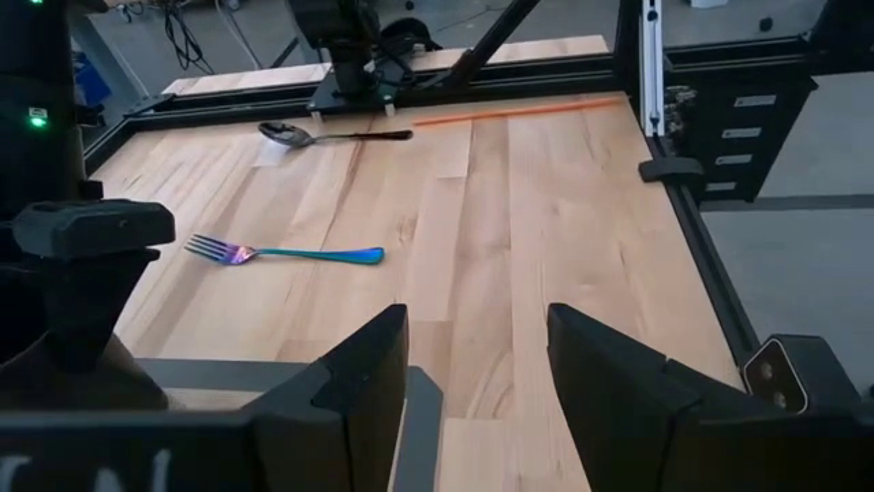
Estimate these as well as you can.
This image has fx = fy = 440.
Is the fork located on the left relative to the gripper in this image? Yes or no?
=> Yes
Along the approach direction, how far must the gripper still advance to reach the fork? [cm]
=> Depth-wise, along the approach, the fork lies in front of the fingers by 32.0 cm.
